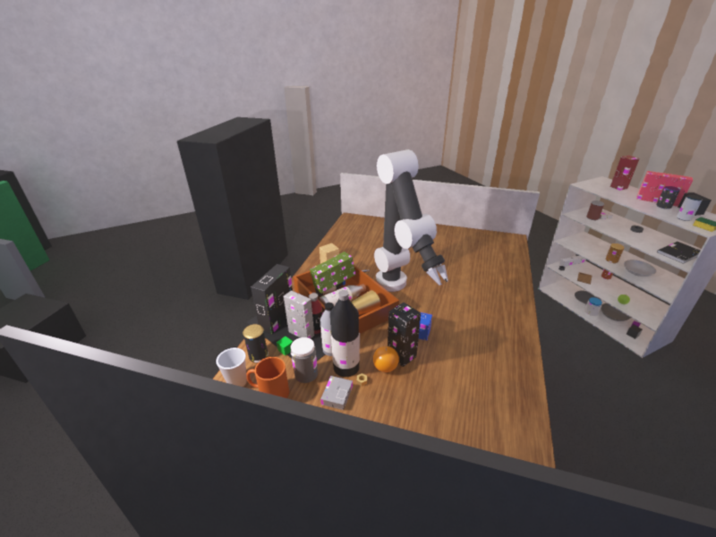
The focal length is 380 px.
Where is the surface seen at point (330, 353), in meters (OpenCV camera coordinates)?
(-0.094, 0.295, 1.324)

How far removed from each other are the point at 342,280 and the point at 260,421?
1072 mm

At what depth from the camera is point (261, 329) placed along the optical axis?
4.165 feet

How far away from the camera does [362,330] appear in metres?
1.426

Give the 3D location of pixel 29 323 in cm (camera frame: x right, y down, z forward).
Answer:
(-190.2, 31.8, 222.1)

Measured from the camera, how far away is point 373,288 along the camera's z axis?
5.209 ft

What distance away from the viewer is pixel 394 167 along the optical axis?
4.377 feet

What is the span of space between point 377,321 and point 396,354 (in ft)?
0.726

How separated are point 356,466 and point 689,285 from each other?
7.783ft

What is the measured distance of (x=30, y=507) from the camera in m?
1.652

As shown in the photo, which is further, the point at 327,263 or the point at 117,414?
the point at 327,263

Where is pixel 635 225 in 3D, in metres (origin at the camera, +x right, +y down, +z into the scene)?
(1.716, -0.263, 2.380)

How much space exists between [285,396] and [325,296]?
444 millimetres

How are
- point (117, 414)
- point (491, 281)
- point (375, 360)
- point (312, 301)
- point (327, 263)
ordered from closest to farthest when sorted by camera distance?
point (117, 414) < point (375, 360) < point (312, 301) < point (327, 263) < point (491, 281)

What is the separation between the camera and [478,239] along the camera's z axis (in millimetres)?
2013

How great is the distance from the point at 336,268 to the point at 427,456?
3.669 feet

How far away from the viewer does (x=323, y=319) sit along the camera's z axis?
1259 millimetres

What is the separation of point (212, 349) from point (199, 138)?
130.2 cm

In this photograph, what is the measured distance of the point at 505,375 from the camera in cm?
125.4

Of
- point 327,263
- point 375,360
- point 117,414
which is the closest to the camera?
point 117,414

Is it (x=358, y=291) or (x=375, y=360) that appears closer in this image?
(x=375, y=360)

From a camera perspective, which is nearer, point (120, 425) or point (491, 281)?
point (120, 425)

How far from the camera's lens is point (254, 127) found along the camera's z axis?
2.569m
